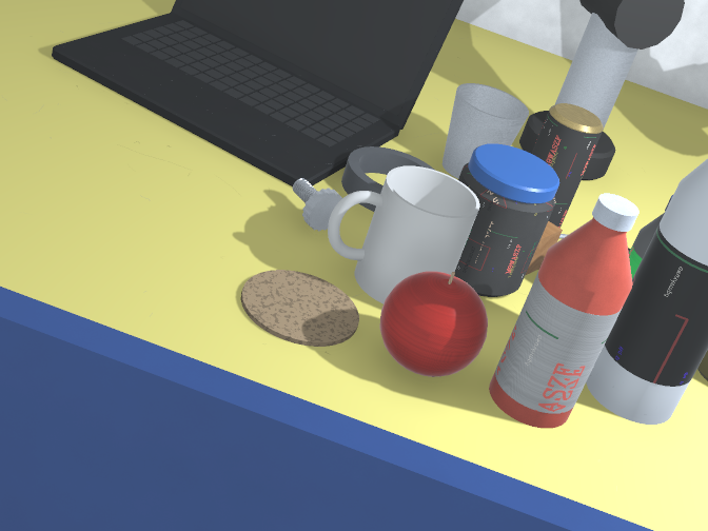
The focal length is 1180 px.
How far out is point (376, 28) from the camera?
126.2 cm

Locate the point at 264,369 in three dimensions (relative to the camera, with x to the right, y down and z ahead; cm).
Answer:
(-6.5, 7.6, 85.7)

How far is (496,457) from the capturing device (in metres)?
0.847

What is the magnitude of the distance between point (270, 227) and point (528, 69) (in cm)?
65.7

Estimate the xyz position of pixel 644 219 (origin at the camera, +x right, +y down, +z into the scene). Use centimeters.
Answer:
(31.3, -4.9, 126.5)

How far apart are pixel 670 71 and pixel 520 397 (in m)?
0.884

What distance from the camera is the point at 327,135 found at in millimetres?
1186

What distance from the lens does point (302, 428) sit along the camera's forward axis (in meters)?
0.499

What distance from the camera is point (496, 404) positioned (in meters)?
0.901

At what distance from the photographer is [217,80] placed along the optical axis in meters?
1.224

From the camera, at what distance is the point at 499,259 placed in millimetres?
1006

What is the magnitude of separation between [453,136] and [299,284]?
323mm

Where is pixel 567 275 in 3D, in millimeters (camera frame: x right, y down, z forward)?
(151, 7, 832)

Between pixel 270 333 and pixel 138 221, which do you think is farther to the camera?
pixel 138 221

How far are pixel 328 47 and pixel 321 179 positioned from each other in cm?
22.1

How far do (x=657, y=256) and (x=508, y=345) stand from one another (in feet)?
0.429

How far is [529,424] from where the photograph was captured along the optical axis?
89.0 cm

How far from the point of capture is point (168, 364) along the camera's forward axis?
1.673 ft

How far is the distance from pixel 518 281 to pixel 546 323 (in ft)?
0.612
